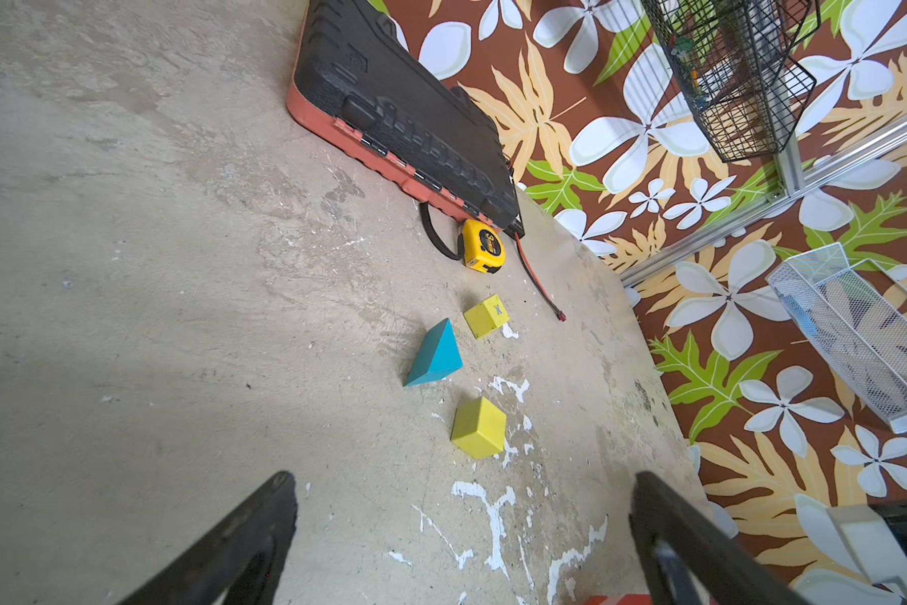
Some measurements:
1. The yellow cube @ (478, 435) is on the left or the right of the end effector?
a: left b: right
b: right
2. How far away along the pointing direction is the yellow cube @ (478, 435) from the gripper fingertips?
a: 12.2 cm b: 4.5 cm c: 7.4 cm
a: 12.2 cm
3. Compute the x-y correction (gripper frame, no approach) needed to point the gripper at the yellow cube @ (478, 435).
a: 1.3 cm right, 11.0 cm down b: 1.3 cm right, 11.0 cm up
a: 1.3 cm right, 11.0 cm down
